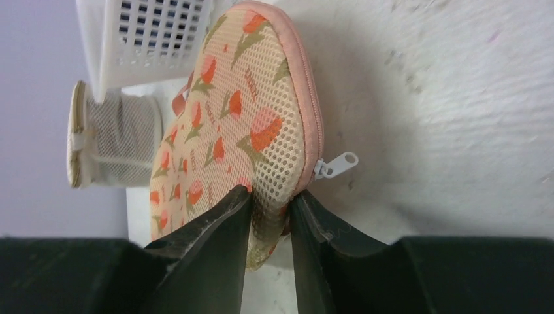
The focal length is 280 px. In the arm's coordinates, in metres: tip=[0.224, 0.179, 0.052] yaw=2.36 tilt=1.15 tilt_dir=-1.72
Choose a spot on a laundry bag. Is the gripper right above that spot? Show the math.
Laundry bag: at (243, 137)
Where the gripper would land: (269, 191)
Gap right in the image ≈ -0.018 m
Gap up in the image ≈ 0.029 m
Image right, in the arm's axes = (cos(yaw), sin(yaw)) = (cos(2.36), sin(2.36)) = (-0.710, 0.704)
Image up, in the arm's axes = (-sin(yaw), cos(yaw)) = (-0.704, -0.710)
Move = gap right * image right + gap up * image up = -0.018 * (-0.710, 0.704) + 0.029 * (-0.704, -0.710) = (-0.008, -0.033) m
Goal = tip + move = (0.224, 0.179) + (-0.008, -0.033) = (0.216, 0.146) m
Distance to move = sqrt((-0.008)^2 + (-0.033)^2) = 0.034 m
Lined up (within 0.02 m)? 0.034 >= 0.02, so no
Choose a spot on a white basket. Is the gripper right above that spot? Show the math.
White basket: at (141, 34)
Where the gripper would land: (269, 191)
Gap right in the image ≈ -0.164 m
Gap up in the image ≈ 0.126 m
Image right, in the arm's axes = (cos(yaw), sin(yaw)) = (cos(2.36), sin(2.36)) = (-0.710, 0.704)
Image up, in the arm's axes = (-sin(yaw), cos(yaw)) = (-0.704, -0.710)
Move = gap right * image right + gap up * image up = -0.164 * (-0.710, 0.704) + 0.126 * (-0.704, -0.710) = (0.028, -0.205) m
Goal = tip + move = (0.224, 0.179) + (0.028, -0.205) = (0.252, -0.026) m
Distance to move = sqrt(0.028^2 + (-0.205)^2) = 0.207 m
Lined up (within 0.02 m)? 0.207 >= 0.02, so no
